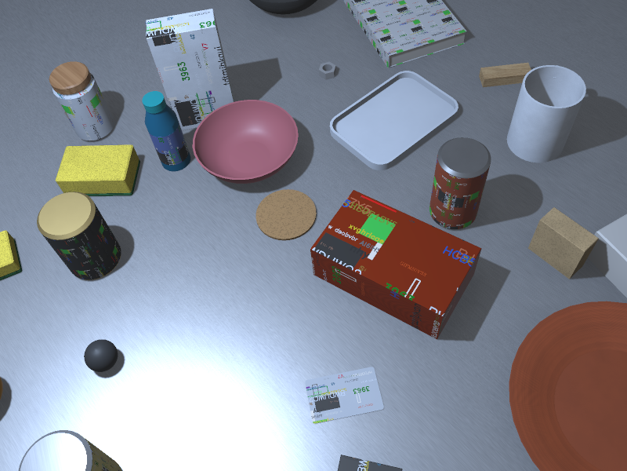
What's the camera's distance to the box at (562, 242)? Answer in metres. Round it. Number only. 0.78
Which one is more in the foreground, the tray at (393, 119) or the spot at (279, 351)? spot at (279, 351)
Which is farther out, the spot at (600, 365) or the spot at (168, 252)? spot at (168, 252)
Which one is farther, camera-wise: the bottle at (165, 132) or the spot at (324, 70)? spot at (324, 70)
